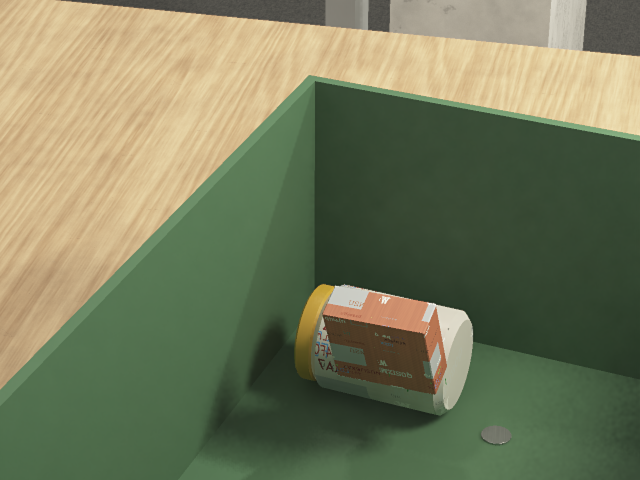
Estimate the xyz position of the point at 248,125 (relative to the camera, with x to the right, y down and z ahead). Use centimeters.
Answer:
(-7.4, -11.9, 194.4)

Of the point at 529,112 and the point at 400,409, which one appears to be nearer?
the point at 400,409

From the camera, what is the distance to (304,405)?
1.508m

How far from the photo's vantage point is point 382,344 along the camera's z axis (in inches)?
55.08

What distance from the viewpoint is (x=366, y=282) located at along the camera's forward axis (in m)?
1.604

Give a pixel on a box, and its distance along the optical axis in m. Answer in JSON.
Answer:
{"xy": [385, 339], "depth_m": 1.393}

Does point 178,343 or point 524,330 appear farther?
point 524,330

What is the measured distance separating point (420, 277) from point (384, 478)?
0.713 feet

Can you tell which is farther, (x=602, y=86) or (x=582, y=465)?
(x=602, y=86)

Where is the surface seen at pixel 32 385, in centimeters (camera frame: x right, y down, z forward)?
(-17.9, 9.1, 116.7)

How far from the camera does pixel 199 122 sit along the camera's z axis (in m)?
1.949

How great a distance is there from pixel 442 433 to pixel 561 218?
0.197 m

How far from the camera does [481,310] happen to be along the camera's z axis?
1.571 metres

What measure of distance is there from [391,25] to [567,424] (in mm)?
1165

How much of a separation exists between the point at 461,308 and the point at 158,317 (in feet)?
1.124

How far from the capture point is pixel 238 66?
2068 mm

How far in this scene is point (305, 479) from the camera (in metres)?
1.424

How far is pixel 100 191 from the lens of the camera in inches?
71.66
